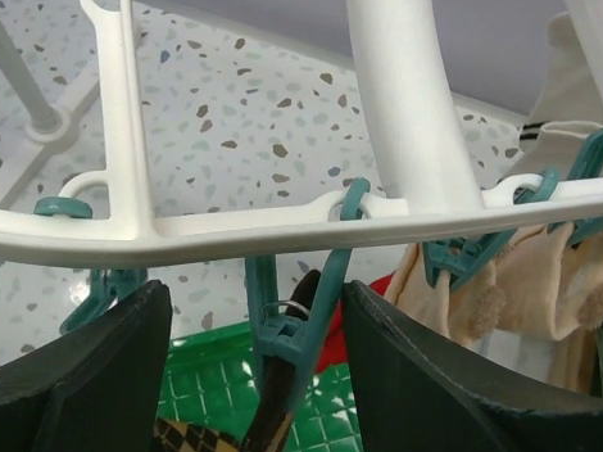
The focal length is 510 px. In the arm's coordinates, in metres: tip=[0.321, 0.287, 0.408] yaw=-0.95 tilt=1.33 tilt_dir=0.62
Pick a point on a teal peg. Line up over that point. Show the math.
Teal peg: at (280, 329)
Where the gripper would land: (253, 291)
Offset right in the picture: about 0.008 m
Offset up in the picture: about -0.011 m
Picture right, in the arm's axes = (cos(yaw), sin(yaw)) = (cos(-0.95), sin(-0.95)) = (0.582, -0.813)
Picture up, in the arm's axes = (-sin(yaw), cos(yaw)) = (0.813, 0.582)
Move = offset right * picture right + offset up * picture up = 0.008 * (0.582, -0.813) + (-0.011) * (0.813, 0.582) = (-0.004, -0.013) m
New position = tip + move = (0.321, 0.287) + (-0.004, -0.013) = (0.317, 0.274) m
Distance to move = sqrt((-0.004)^2 + (-0.013)^2) = 0.014 m
Lined up before the move (within 0.02 m)? 0.014 < 0.02, so yes
